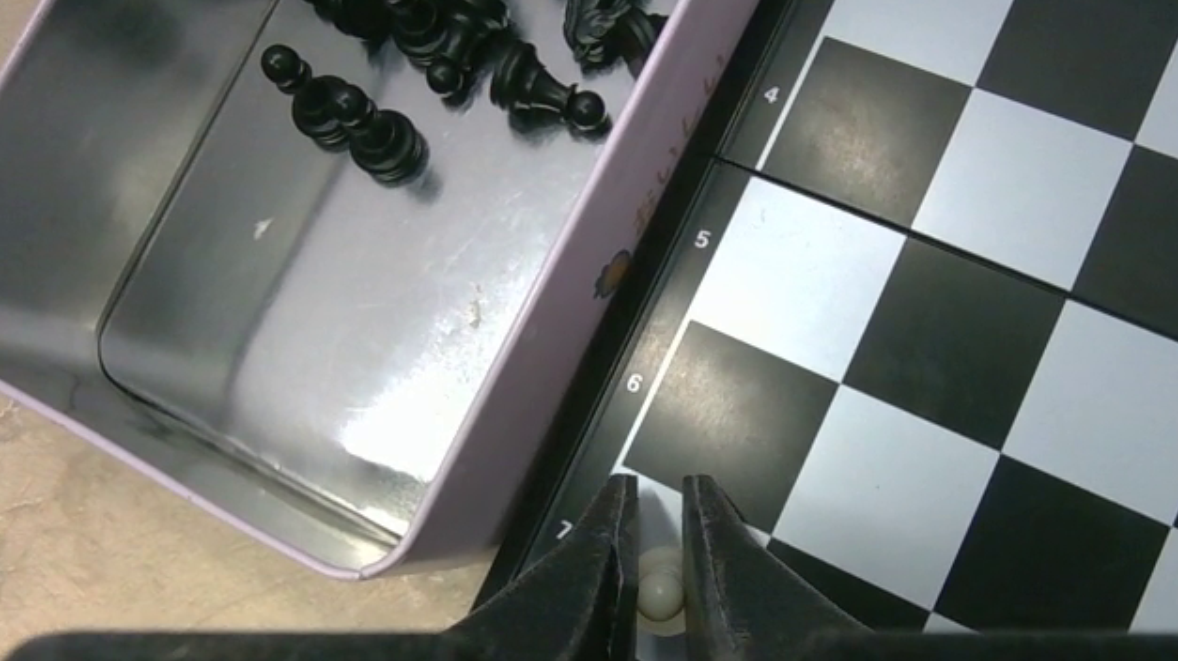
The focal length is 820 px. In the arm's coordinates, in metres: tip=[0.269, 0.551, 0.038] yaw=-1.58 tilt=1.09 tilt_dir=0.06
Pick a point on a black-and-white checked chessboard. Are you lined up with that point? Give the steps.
Black-and-white checked chessboard: pixel (1038, 355)
Spot straight below the gripper: (665, 493)
Error right in the picture ≈ 0.070 m
Error up in the picture ≈ 0.025 m
Picture right, in the arm's axes = (cos(yaw), sin(yaw)) = (cos(-1.58), sin(-1.58)) = (-0.009, -1.000)
Picture up, in the arm's axes = (-sin(yaw), cos(yaw)) = (1.000, -0.009)
Move = error right × picture right + error up × picture up = 0.070 × (-0.009, -1.000) + 0.025 × (1.000, -0.009) = (0.024, -0.070) m
Target = tip + move = (0.269, 0.551) + (0.024, -0.070) = (0.293, 0.481) m
Length of the move = √(0.024² + (-0.070)²) = 0.074 m
Lined up (within 0.02 m)? 0.074 ≥ 0.02, so no
